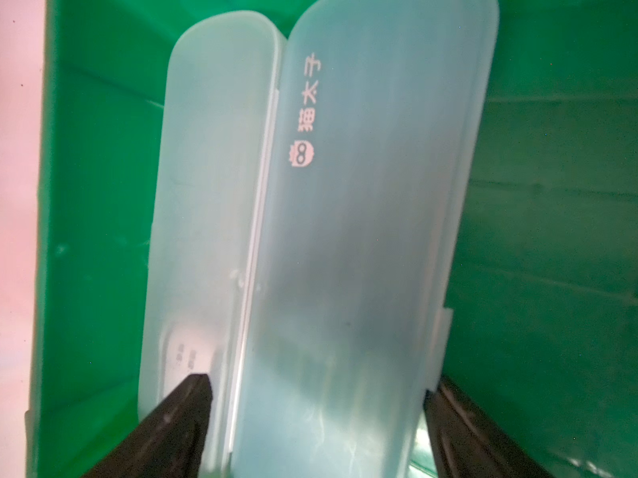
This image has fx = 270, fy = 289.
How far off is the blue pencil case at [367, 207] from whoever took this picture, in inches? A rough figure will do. 4in, roughly.
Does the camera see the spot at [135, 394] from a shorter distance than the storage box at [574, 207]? no
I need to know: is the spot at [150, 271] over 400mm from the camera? no
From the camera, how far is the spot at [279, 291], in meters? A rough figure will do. Close to 0.12m.
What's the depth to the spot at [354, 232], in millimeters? 105mm or so.
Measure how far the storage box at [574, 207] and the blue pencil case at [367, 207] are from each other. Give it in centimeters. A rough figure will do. Close to 7cm.
